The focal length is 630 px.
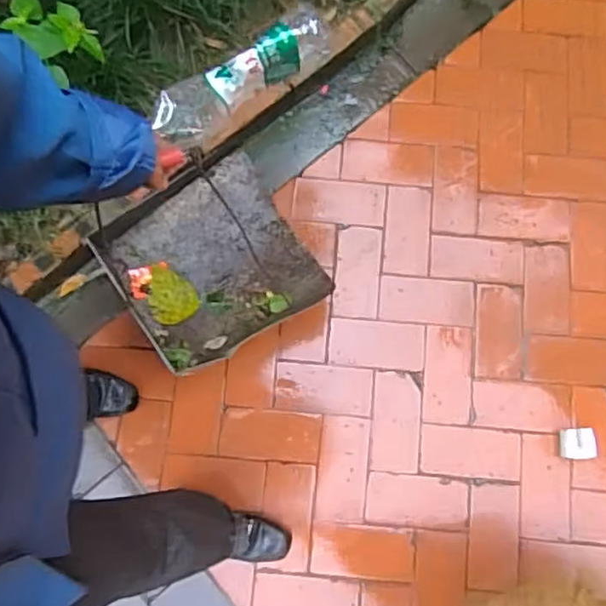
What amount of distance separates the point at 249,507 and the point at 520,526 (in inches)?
19.65

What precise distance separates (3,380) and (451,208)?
1030 millimetres

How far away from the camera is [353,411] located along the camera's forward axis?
120.1cm

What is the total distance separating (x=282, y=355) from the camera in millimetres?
1230

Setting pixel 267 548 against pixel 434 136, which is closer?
pixel 267 548

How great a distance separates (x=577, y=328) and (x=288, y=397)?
0.575m

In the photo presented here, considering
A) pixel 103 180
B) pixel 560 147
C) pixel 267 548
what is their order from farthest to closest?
1. pixel 560 147
2. pixel 267 548
3. pixel 103 180

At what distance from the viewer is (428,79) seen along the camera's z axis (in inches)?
52.17

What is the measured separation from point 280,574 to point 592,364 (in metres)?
0.707

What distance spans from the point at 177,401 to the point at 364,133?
2.161 feet

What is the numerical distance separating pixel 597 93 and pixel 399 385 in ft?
2.459

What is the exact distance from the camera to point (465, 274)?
49.35 inches

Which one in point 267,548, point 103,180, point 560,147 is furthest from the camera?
point 560,147

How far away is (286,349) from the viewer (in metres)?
1.231

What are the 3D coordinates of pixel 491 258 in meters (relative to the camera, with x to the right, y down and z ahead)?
(0.377, -0.089, 1.255)

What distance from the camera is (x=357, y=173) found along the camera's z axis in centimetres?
129.5

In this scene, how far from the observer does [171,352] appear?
1.138 m

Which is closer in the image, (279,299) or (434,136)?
(279,299)

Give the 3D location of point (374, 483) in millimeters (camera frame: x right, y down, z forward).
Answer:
(133, 336, 1181)

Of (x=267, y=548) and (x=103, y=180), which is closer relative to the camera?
(x=103, y=180)

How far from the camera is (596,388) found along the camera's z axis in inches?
46.94

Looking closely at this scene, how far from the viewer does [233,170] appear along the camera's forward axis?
3.866ft

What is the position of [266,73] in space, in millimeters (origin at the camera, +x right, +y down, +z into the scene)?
(-34, -216, 594)
